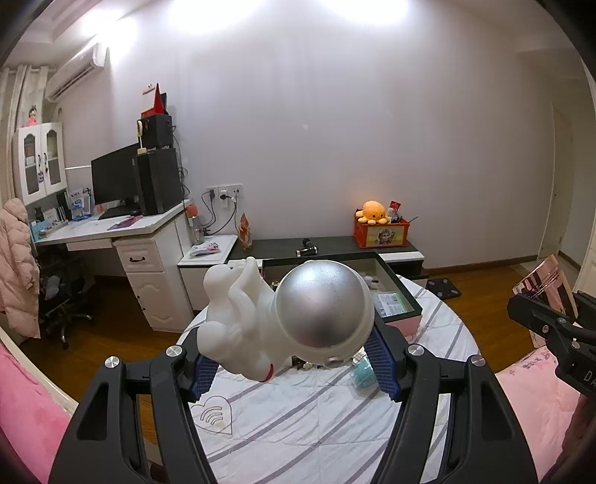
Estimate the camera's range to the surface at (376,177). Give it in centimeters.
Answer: 139.2 centimeters.
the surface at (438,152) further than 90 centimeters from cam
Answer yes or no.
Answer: Yes.
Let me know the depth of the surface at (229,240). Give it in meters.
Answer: 1.451 meters.
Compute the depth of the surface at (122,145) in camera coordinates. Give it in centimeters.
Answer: 124.3 centimeters.
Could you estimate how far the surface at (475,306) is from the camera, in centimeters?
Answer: 125.5 centimeters.
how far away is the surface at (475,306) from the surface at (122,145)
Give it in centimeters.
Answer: 289.4 centimeters.
